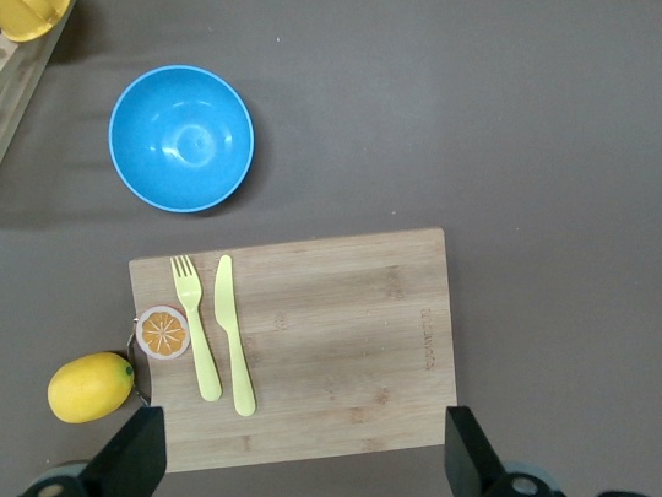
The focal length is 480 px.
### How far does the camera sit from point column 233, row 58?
Point column 233, row 58 sits about 0.482 meters away.

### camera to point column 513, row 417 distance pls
Roughly 0.532 meters from the viewpoint.

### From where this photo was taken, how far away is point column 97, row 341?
The depth is 0.517 meters.

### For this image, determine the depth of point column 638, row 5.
0.478 meters or so.

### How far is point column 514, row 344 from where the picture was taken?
That's 0.522 meters.

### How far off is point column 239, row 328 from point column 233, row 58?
It comes to 0.279 meters.

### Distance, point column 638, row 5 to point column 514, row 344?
I'd say 0.378 meters.

